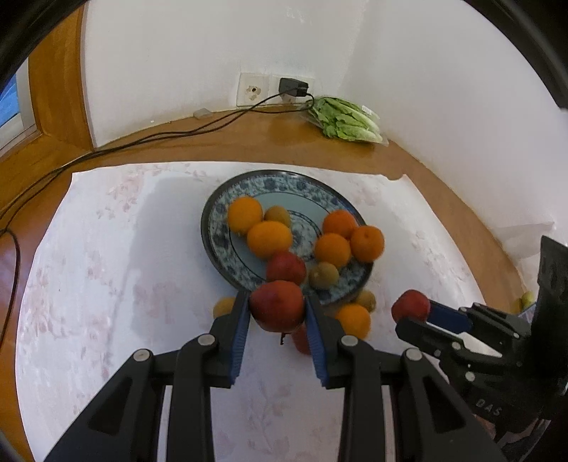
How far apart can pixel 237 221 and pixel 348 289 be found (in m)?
0.114

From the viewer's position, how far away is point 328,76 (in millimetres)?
531

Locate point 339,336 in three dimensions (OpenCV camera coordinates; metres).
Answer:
(0.027, 0.039, 0.082)

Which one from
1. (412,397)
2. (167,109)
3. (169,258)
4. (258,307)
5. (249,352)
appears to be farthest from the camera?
(167,109)

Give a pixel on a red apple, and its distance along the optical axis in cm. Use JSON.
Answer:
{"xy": [278, 308], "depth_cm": 10.3}

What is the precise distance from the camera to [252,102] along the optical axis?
1.487 feet

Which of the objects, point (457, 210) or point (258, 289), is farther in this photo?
point (457, 210)

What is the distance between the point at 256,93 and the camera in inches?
17.35

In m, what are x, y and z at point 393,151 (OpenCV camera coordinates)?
(0.331, -0.253, 0.504)

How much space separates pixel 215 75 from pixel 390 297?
50.3 cm

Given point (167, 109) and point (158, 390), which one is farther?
point (167, 109)

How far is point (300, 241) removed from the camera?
21.6cm

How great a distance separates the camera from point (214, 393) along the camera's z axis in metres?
0.122

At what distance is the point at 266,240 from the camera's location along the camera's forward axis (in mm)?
175

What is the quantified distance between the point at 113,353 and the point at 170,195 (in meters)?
0.177

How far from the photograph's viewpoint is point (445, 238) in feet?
0.937

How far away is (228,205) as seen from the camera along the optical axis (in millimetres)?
220

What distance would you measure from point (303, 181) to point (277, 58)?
0.401 meters
